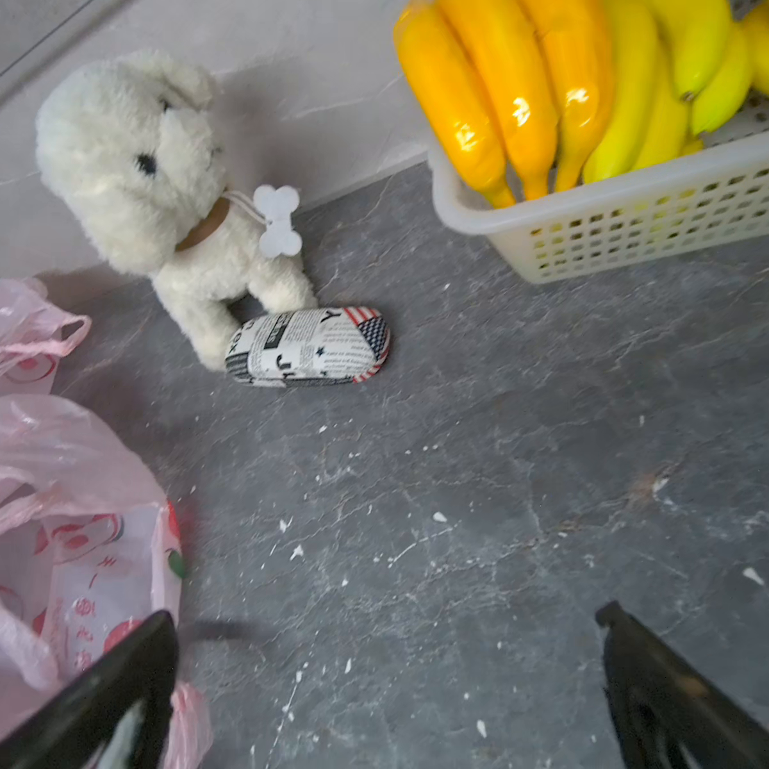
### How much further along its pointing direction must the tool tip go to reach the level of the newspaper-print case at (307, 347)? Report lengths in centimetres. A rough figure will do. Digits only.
26

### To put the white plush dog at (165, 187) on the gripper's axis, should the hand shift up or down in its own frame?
up

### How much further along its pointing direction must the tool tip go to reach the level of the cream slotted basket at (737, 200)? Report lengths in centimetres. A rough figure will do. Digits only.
18

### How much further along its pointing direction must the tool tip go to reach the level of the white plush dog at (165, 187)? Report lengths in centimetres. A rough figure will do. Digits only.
24

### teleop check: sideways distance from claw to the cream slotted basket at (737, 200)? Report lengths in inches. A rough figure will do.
right 7

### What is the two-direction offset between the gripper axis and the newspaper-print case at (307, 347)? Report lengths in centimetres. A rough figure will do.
left 7, then down 4

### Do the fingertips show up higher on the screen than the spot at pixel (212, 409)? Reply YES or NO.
NO

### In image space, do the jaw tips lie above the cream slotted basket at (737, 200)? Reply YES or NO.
NO

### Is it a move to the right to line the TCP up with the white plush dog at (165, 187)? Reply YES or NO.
NO

